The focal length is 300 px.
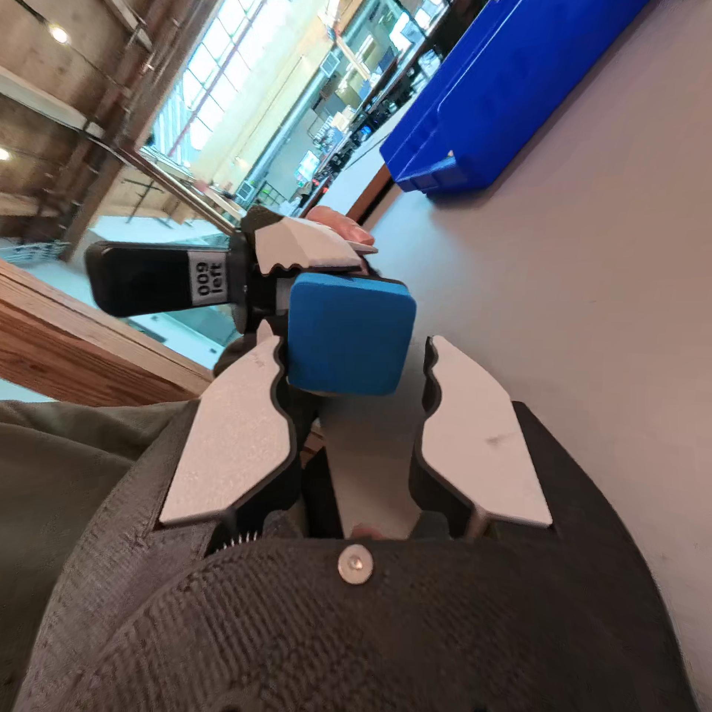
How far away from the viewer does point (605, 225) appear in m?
0.197

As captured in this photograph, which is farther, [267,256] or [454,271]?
[454,271]

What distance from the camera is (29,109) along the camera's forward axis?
3130 mm

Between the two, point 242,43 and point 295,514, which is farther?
point 242,43

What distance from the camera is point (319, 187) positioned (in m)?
2.799

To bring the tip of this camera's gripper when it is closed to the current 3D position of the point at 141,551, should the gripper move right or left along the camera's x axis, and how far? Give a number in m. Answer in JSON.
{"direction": "left", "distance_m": 0.040}

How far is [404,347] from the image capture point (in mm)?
126

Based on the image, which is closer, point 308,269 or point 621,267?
point 308,269

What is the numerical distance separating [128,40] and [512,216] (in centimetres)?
580.0

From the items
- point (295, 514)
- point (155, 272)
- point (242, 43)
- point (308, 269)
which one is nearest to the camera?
point (308, 269)

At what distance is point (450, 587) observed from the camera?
1.86 inches

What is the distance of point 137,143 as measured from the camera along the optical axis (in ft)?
13.348

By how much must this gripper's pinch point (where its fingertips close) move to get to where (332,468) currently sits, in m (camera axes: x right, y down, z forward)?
(-0.023, 0.113, 0.135)

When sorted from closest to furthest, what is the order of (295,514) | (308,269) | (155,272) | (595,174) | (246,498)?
(246,498), (308,269), (155,272), (595,174), (295,514)

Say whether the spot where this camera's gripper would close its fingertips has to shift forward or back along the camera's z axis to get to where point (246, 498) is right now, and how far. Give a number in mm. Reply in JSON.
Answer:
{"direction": "back", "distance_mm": 81}

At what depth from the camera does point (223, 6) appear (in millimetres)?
4135

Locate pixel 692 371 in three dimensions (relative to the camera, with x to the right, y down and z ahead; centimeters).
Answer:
(14.0, 0.6, 12.4)

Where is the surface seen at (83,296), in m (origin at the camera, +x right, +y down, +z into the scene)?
(-3.586, -0.784, 3.933)

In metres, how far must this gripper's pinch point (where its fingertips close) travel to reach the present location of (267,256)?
0.075

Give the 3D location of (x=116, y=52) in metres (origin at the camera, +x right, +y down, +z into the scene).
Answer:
(-2.900, -3.676, 3.613)

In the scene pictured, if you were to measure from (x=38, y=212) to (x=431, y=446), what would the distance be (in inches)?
226.44

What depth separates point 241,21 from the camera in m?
4.450

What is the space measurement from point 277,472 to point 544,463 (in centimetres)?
6.3

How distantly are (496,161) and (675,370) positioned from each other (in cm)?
30.5

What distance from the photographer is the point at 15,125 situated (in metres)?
3.106

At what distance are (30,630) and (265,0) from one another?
274.40 inches

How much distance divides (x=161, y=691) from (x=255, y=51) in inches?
276.37
